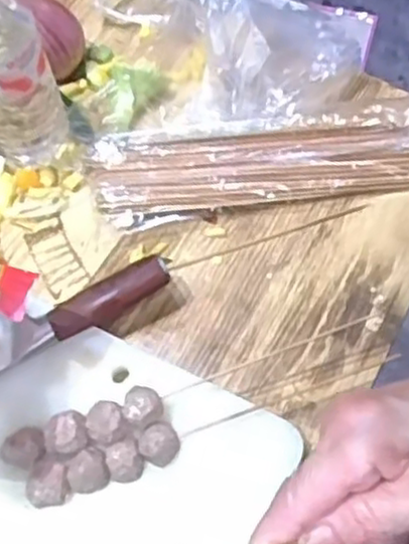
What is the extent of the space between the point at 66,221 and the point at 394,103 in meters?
0.302

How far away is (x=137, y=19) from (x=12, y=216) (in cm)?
22.7

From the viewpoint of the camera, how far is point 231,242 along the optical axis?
0.628 meters

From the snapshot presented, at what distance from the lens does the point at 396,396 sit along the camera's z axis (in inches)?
10.82

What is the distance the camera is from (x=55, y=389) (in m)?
0.563

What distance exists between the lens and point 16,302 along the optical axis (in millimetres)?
481

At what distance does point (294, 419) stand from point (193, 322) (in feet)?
0.365

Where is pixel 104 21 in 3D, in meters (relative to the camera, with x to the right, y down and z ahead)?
(-0.098, -0.246, 0.708)

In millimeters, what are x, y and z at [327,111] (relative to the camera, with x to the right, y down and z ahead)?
(109, -142, 628)

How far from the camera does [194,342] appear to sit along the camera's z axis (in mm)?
596

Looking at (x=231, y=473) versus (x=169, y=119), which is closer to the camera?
(x=231, y=473)

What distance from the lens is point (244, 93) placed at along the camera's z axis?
2.107 feet

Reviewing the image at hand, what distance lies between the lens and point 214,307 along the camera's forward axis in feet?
1.998

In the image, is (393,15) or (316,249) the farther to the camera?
(393,15)

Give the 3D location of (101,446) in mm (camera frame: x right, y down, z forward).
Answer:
(-70, 121, 535)

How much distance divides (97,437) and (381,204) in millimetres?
309

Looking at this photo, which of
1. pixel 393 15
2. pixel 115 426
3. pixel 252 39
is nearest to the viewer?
pixel 115 426

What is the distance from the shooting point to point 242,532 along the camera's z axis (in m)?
0.540

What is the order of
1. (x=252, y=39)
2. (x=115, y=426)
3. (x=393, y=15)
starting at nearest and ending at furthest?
1. (x=115, y=426)
2. (x=252, y=39)
3. (x=393, y=15)

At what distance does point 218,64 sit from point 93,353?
28.1 centimetres

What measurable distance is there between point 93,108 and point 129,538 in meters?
0.356

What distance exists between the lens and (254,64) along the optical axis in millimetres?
628

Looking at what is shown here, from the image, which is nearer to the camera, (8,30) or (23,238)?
(8,30)
